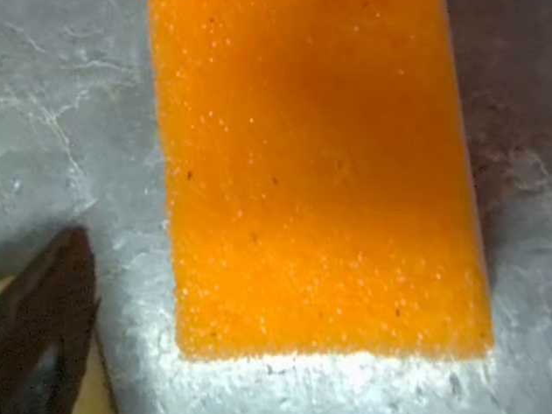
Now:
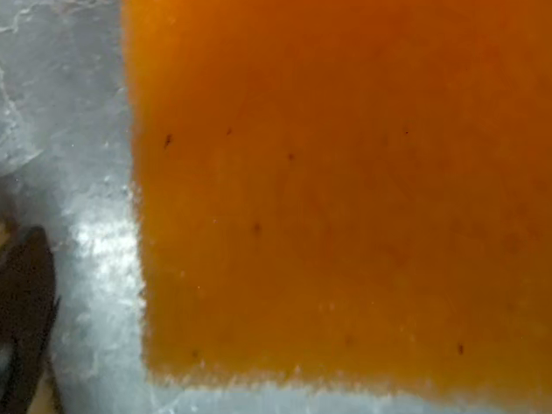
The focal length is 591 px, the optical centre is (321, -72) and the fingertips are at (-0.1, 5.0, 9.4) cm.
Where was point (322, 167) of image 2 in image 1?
[296, 187]
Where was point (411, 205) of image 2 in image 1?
[355, 209]
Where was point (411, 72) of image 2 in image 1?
[351, 116]
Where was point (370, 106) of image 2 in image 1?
[324, 141]
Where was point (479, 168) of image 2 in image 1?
[400, 179]
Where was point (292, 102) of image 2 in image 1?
[272, 142]
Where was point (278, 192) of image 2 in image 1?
[267, 208]
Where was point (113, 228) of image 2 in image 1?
[152, 256]
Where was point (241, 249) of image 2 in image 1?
[244, 253]
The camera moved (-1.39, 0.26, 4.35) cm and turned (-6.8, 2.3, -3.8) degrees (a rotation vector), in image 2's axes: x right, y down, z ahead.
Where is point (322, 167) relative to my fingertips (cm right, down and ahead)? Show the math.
In image 1: (296, 187)
Lens distortion: small
Without the rotation = (296, 187) rotated by (6.8, -2.3, 3.8) degrees = (260, 105)
Parallax in x = 260 - 322 = -62 px
Pixels from centre = 260 - 321 = -61 px
Depth = (focal length * move right - pixels from centre * move ahead) / parallax = (591 * (-1.39) - (-61) * 4.35) / (-62) = (-821.49 - (-265.35)) / (-62) = -556.14 / (-62) = 9.0 cm
Right of the camera ≈ 0.0 cm
Down from the camera ≈ 3.4 cm
Offset = (right, down, depth) - fingertips = (0.0, 3.4, 9.0) - (-0.1, 5.0, 9.4) = (0.1, -1.6, -0.4) cm
Is that point where the fingertips would close? maybe
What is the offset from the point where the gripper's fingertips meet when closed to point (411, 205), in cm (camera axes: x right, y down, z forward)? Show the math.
In image 1: (355, 209)
Lens distortion: small
Without the rotation = (355, 209) rotated by (6.8, -2.3, 3.8) degrees = (315, 128)
Parallax in x = 315 - 411 = -96 px
Pixels from centre = 315 - 321 = -6 px
Depth = (focal length * move right - pixels from centre * move ahead) / parallax = (591 * (-1.39) - (-6) * 4.35) / (-96) = (-821.49 - (-26.1)) / (-96) = -795.39 / (-96) = 8.3 cm
Right of the camera ≈ 1.3 cm
Down from the camera ≈ 3.6 cm
Offset = (right, down, depth) - fingertips = (1.3, 3.6, 8.3) - (-0.1, 5.0, 9.4) = (1.4, -1.4, -1.1) cm
Is that point where the fingertips would close? maybe
